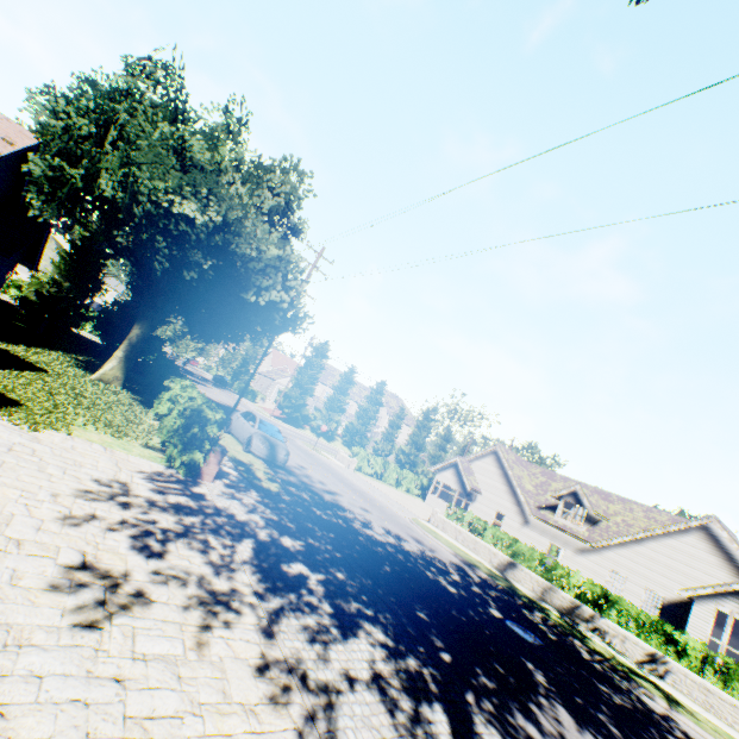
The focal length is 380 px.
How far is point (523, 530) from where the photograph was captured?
29437mm

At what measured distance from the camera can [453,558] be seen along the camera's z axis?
17.0 meters

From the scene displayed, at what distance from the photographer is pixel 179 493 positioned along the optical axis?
28.7 feet

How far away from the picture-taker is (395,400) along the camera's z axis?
72.2m

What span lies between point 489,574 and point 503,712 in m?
11.5

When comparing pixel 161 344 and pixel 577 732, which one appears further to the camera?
pixel 161 344

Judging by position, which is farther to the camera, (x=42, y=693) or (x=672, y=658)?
(x=672, y=658)

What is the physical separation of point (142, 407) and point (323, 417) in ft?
123

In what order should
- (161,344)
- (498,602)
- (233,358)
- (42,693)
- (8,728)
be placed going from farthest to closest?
(233,358)
(161,344)
(498,602)
(42,693)
(8,728)

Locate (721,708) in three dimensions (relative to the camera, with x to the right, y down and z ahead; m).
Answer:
(11.23, 10.82, 12.14)

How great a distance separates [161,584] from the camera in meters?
5.22

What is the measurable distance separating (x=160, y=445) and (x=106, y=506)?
5527 mm

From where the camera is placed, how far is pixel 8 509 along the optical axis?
5.20 m

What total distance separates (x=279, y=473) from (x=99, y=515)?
420 inches

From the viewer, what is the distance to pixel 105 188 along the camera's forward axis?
12701mm

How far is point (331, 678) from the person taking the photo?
4988 mm

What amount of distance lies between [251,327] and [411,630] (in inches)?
594

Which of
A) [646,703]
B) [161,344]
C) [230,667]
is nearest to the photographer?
[230,667]

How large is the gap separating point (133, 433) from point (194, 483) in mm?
3184

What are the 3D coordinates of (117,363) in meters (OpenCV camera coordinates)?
(-11.32, -0.26, 17.13)

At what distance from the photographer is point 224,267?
14.6 m

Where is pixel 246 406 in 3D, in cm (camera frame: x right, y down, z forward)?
(-1490, 451, 4633)

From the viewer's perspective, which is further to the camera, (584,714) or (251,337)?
(251,337)
